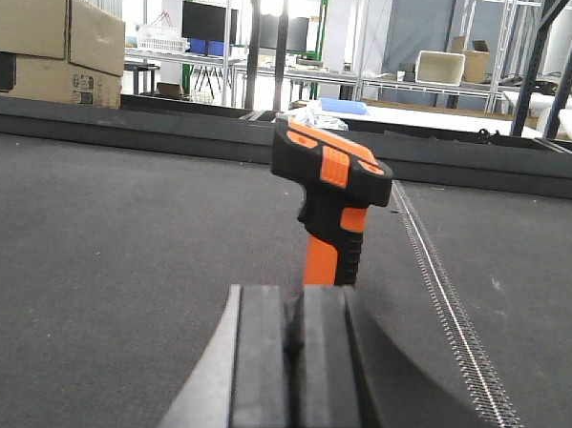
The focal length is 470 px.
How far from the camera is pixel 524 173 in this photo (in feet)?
3.00

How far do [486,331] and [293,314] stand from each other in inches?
14.76

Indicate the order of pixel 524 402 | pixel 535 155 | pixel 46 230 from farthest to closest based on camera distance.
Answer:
1. pixel 535 155
2. pixel 46 230
3. pixel 524 402

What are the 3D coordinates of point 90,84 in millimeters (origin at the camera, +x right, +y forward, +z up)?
(-446, 1075, 297)

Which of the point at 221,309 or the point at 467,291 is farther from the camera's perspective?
the point at 467,291

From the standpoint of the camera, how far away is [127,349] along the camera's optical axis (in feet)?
1.25

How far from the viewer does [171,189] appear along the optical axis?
0.76 m

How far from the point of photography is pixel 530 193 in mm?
928

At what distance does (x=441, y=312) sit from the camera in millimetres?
478

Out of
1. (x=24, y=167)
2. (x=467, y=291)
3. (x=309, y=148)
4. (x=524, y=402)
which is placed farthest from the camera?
(x=24, y=167)

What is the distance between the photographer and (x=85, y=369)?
0.35m

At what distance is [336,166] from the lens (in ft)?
1.11

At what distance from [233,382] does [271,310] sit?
2.0cm

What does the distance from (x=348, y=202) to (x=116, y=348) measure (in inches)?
8.44

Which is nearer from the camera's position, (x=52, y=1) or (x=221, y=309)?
(x=221, y=309)

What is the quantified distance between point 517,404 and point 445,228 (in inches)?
14.59

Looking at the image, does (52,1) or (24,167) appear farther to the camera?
(52,1)

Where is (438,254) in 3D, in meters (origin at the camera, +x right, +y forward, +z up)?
(0.196, 0.610, -0.053)

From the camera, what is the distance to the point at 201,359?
0.09 metres

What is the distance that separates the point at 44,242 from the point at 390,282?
39.1cm

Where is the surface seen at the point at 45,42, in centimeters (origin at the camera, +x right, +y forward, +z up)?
(-48.8, 95.4, 35.0)

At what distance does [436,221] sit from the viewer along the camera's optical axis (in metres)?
0.73

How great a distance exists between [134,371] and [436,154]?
73.6 cm
